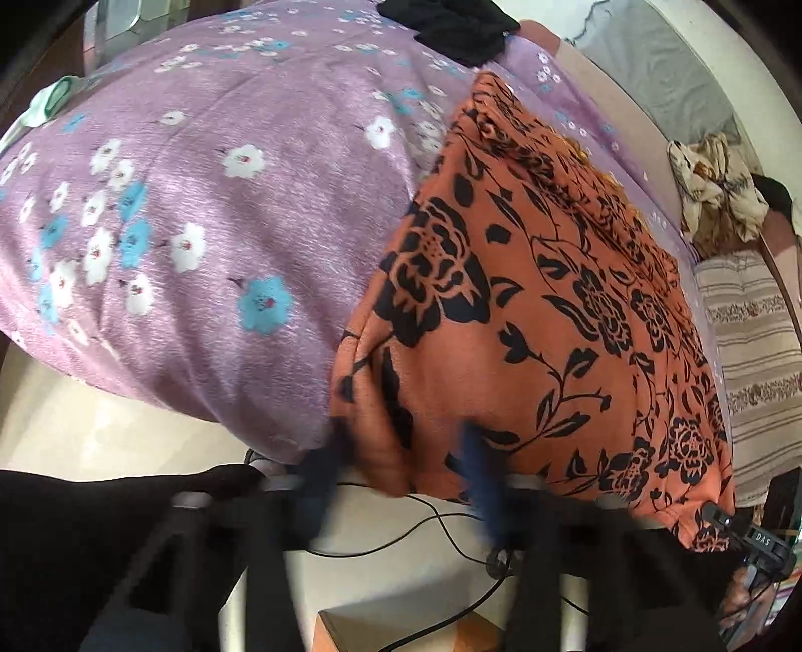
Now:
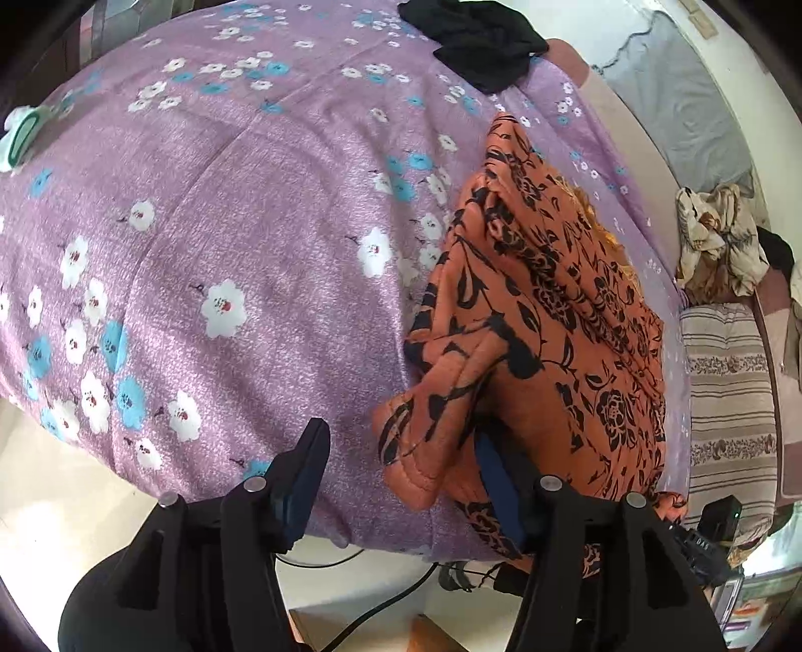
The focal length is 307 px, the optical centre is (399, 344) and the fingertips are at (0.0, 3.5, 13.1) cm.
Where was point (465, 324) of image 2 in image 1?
[474, 185]
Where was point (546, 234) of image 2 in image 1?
[540, 153]
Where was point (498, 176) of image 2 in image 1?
[485, 103]
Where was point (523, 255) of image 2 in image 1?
[519, 155]
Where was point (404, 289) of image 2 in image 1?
[411, 157]
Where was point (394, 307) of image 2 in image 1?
[403, 165]
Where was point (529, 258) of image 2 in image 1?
[525, 157]
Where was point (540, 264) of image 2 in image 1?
[537, 163]
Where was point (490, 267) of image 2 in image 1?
[491, 155]
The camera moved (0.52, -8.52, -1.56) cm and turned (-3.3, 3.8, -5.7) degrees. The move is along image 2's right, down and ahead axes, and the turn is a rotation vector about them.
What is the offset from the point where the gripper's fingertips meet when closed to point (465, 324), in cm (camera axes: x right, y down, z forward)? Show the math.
Same point in image 1: (474, 185)
Lens distortion: too large to triangulate
Depth: about 16.9 cm
Right of the camera = (x - centre x) * depth / focal length = (465 - 399) * 16.9 / 307 = 3.6 cm
Down from the camera = (y - centre y) * depth / focal length = (324 - 344) * 16.9 / 307 = -1.1 cm
Offset = (right, down, depth) - fingertips = (3.6, -1.1, 16.9) - (0.0, 3.5, 13.1) = (3.6, -4.6, 3.8) cm
Between the fingers? no
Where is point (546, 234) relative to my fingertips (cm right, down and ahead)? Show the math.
Same point in image 1: (540, 153)
Lens distortion: too large to triangulate
Depth: about 24.8 cm
Right of the camera: about 13.6 cm
Down from the camera: about -10.1 cm
Offset = (right, down, depth) - fingertips = (13.6, -10.1, 24.8) - (0.0, 3.5, 13.1) = (13.6, -13.6, 11.7) cm
Between the fingers? no
